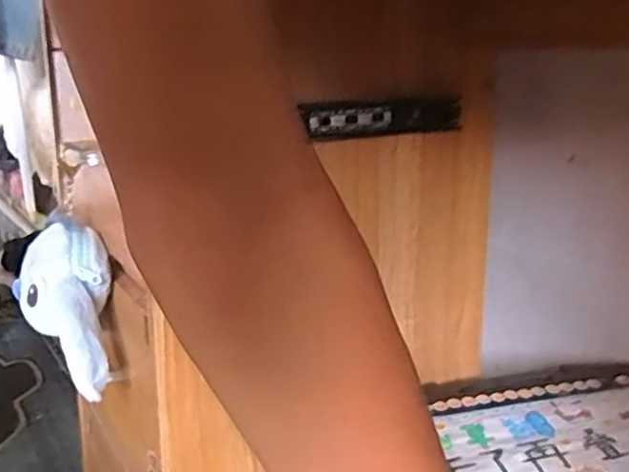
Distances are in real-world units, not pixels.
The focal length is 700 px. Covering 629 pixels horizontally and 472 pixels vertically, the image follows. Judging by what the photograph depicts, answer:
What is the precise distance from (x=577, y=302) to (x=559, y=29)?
305 mm

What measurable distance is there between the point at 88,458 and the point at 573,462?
552 millimetres

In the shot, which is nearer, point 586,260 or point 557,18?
point 557,18

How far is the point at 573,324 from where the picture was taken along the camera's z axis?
0.740 meters

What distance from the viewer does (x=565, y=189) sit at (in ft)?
2.441

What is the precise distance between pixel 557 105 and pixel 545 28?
194 millimetres

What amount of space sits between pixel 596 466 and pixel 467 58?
0.345 metres

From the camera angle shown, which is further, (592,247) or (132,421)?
(592,247)

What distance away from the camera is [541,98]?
0.759 meters

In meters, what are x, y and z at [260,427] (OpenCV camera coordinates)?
(-0.019, 0.067, 0.246)

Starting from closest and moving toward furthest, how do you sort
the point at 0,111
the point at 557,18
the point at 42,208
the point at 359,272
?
the point at 359,272 → the point at 557,18 → the point at 42,208 → the point at 0,111

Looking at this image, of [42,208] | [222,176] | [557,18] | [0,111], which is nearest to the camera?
[222,176]

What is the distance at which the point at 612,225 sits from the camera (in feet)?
2.318

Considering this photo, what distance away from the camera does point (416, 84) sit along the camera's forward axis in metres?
0.578

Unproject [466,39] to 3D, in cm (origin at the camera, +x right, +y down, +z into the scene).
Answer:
(13.2, -17.1, 61.0)

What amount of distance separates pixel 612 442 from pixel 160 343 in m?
0.354

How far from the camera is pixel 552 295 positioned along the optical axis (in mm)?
756

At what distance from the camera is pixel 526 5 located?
0.584 metres

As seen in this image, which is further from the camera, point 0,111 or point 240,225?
point 0,111

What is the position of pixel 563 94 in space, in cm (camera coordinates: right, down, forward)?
(26.2, -14.9, 73.9)

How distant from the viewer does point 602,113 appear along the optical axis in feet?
2.313

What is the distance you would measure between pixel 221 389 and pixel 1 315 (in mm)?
1771

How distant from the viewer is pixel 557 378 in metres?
0.655
